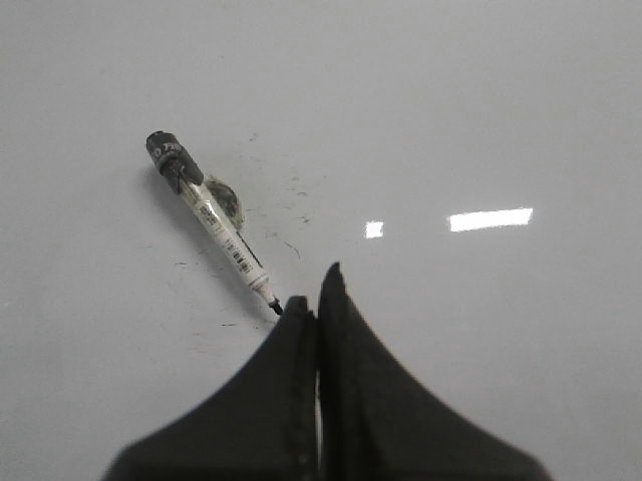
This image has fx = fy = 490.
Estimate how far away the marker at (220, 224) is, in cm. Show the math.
Physical span ≈ 13.2 cm
Edges: (152, 133), (279, 303)
Apparent span = sqrt((279 - 152)^2 + (303 - 133)^2) = 212 px
Depth = focal length * physical span / apparent span = 490 * 13.2 / 212 = 30.5 cm
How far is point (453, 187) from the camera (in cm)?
32.8
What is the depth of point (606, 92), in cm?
33.2
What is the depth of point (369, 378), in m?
0.08
